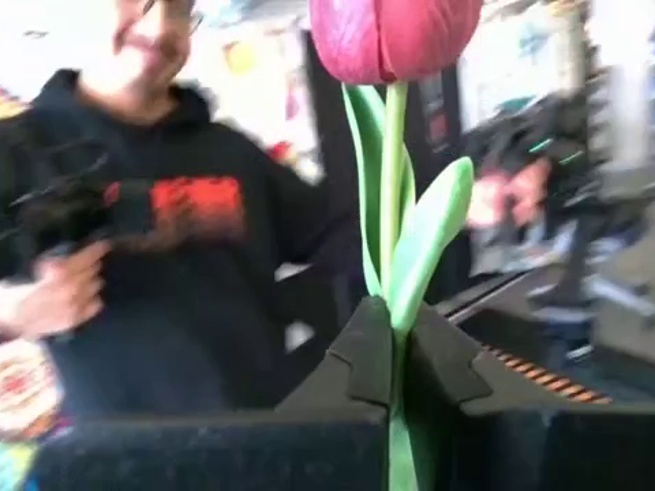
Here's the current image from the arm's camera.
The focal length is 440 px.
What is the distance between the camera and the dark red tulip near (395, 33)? approximately 0.09 metres
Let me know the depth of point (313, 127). approximately 2.07 metres
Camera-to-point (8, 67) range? approximately 1.32 metres
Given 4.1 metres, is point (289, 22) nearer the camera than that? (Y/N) Y
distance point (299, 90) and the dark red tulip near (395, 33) approximately 2.05 metres
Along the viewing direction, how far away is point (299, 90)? approximately 2.02 metres
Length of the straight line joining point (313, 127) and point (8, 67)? approximately 1.14 metres
